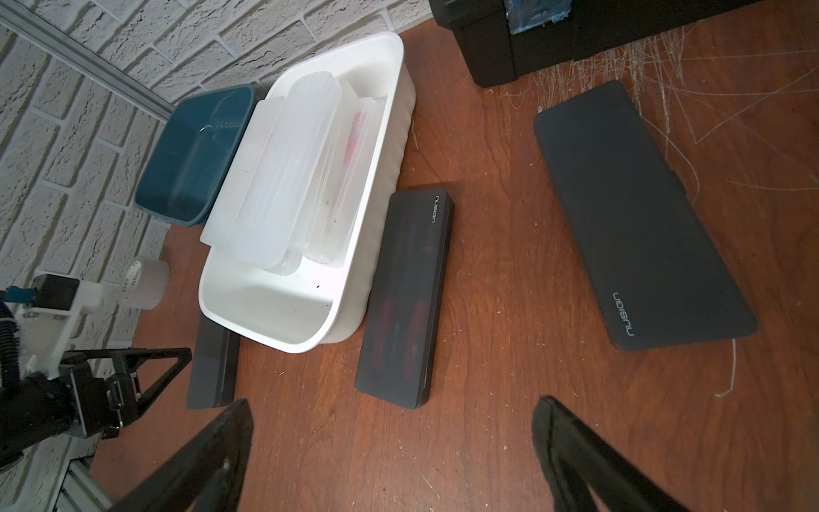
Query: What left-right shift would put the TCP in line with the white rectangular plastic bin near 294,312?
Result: Left 13.1 cm.
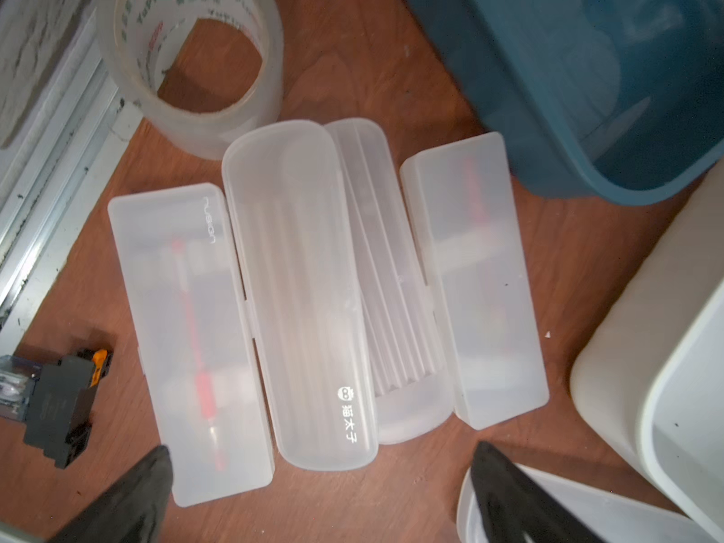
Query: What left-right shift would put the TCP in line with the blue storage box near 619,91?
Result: Right 23.5 cm.
